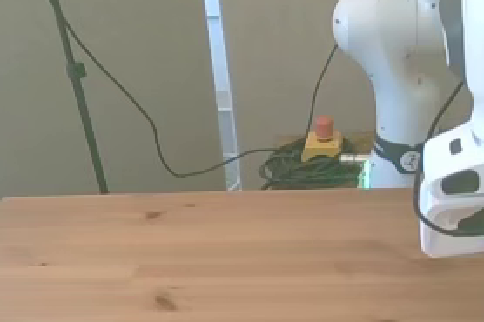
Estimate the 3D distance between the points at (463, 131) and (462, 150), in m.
0.03
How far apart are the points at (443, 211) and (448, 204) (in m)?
0.02
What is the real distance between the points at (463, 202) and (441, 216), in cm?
2.9
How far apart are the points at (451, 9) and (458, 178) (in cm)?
13.6
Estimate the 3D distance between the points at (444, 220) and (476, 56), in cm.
16.0
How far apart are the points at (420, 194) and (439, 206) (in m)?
0.03
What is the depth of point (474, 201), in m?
0.58
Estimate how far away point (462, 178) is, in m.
0.56
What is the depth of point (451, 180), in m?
0.56
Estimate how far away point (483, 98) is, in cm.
51.6
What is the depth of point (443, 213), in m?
0.60
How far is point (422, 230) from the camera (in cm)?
61.3
